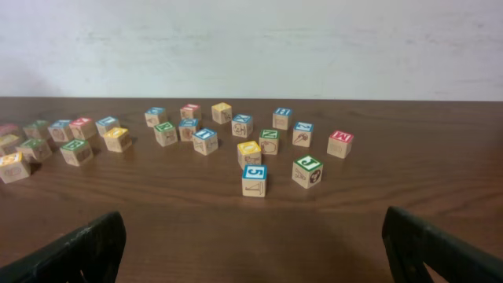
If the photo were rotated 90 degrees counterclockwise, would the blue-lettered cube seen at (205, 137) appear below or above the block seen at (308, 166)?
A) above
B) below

B

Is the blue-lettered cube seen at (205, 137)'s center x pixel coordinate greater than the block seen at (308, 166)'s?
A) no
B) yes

A

